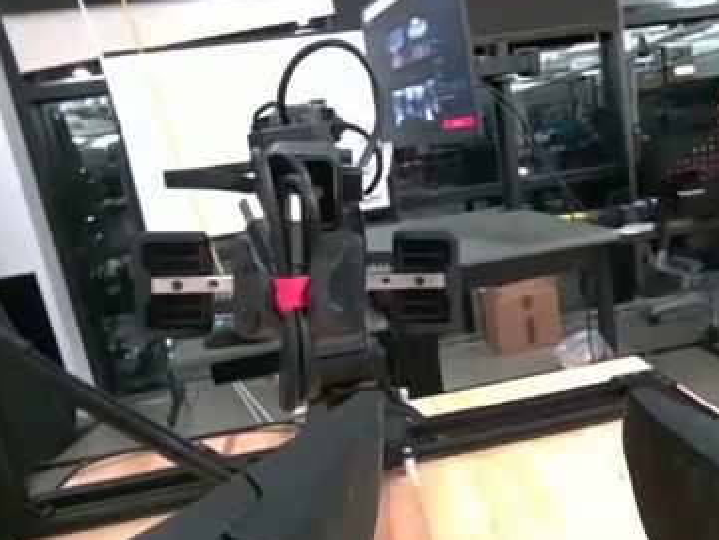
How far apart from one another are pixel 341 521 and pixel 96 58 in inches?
141.73

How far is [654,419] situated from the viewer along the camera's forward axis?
85mm

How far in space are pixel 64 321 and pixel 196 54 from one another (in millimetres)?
1554

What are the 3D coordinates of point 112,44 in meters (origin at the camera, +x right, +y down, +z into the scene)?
(-1.108, -1.023, 3.165)

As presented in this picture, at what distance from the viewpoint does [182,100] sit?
2.96 metres

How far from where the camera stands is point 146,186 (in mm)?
3040

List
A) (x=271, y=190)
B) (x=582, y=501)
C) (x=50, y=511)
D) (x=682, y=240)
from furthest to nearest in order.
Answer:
(x=682, y=240), (x=50, y=511), (x=582, y=501), (x=271, y=190)

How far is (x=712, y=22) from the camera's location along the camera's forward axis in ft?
11.10

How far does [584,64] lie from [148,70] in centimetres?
214.9

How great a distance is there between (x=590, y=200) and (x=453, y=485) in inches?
123.40

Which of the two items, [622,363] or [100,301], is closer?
[622,363]

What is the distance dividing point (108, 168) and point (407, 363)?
9.531 ft

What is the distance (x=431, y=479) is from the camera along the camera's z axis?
646 mm

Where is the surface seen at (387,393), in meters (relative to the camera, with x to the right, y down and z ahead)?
(0.035, 0.146, 0.757)

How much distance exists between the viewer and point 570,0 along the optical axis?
127.55 inches

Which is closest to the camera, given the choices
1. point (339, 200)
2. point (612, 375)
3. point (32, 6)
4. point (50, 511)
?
point (339, 200)

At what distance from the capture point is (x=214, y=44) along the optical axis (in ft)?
9.74

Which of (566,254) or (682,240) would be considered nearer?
(566,254)

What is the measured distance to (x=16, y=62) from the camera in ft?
10.88

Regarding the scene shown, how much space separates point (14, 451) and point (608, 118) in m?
3.37

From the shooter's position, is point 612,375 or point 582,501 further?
point 612,375

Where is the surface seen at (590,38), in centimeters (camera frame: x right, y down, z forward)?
(123.1, -123.1, 333.9)

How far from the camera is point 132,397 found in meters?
3.66
